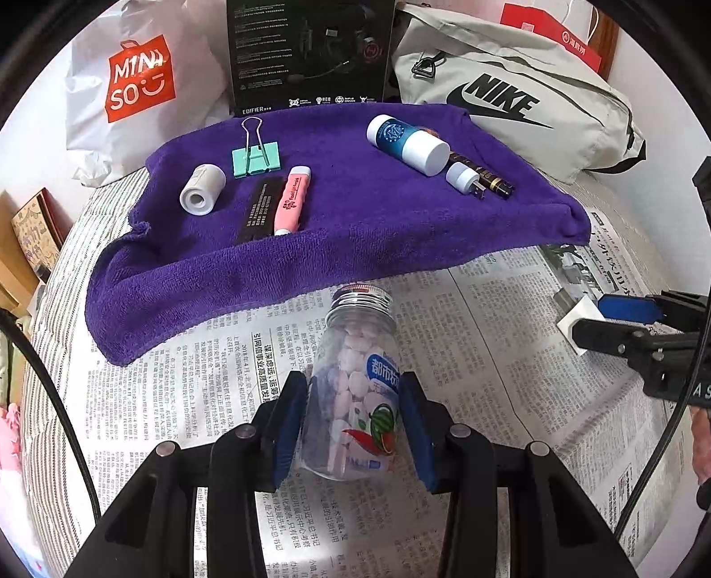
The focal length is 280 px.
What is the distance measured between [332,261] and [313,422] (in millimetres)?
79

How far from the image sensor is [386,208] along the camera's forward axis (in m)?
0.19

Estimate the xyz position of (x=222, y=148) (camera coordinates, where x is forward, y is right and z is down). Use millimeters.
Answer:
(227, -132, -144)

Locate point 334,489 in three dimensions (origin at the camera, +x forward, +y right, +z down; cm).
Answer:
(9.3, -0.9, 8.3)

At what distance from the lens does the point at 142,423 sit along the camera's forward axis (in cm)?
9.8

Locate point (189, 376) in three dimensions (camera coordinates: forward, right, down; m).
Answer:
(0.118, -0.086, 0.044)

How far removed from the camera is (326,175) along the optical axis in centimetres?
21.4

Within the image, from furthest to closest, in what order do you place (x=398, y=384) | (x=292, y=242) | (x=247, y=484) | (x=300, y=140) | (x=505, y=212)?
1. (x=300, y=140)
2. (x=505, y=212)
3. (x=292, y=242)
4. (x=398, y=384)
5. (x=247, y=484)

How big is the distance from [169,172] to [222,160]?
0.185ft

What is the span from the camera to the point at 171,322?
0.12 meters

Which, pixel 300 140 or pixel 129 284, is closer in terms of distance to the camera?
pixel 129 284

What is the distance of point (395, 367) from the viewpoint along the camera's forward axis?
106mm

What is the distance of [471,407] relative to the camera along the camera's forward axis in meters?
0.12

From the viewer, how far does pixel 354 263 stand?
0.14m

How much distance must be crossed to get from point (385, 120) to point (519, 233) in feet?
0.51

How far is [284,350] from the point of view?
13.2 cm

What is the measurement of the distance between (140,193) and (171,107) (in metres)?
0.10

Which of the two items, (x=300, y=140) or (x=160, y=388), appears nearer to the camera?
(x=160, y=388)

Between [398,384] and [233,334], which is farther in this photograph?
[233,334]

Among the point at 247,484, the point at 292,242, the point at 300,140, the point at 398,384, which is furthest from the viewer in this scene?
the point at 300,140

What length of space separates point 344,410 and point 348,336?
3.0 cm

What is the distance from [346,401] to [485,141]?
0.962 feet

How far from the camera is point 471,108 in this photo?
11.31 inches
